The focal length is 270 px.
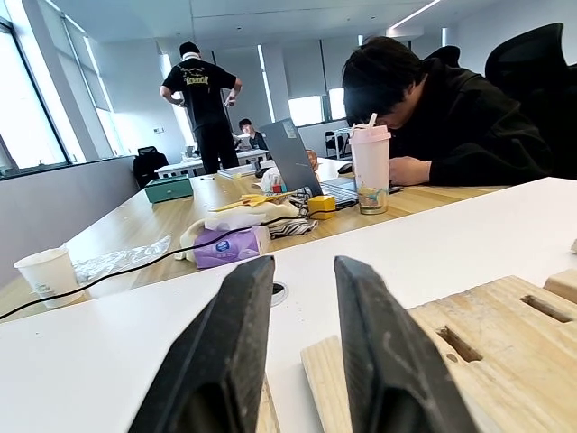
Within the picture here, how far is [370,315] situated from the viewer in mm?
63

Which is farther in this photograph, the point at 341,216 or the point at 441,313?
the point at 341,216

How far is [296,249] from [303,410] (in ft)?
0.884

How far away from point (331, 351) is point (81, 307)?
14.41 inches

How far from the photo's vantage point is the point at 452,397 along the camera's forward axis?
0.165 feet

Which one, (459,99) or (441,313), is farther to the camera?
(459,99)

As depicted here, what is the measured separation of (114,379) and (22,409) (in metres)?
0.079

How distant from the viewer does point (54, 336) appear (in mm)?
329

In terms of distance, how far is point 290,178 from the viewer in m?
0.782

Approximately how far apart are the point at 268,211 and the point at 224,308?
1.480ft

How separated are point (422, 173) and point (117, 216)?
40.07 inches

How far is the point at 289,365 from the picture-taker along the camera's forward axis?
0.234 meters

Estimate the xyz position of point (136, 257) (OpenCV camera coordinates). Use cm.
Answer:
(-33.2, 4.1, 56.5)

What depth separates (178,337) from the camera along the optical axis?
6.0 centimetres

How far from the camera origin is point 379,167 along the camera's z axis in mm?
558

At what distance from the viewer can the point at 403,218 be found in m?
0.493

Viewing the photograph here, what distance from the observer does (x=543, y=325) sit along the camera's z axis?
0.633 feet

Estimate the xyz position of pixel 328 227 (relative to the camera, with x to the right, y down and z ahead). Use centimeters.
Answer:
(6.6, -2.0, 56.6)

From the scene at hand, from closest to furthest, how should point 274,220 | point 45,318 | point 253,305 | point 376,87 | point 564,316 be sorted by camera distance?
point 253,305 < point 564,316 < point 45,318 < point 274,220 < point 376,87

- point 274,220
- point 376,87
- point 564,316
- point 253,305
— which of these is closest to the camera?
point 253,305

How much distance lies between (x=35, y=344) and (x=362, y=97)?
83.1cm

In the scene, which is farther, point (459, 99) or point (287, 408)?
point (459, 99)

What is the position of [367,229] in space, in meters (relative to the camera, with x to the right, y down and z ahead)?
(0.123, -0.014, 0.475)
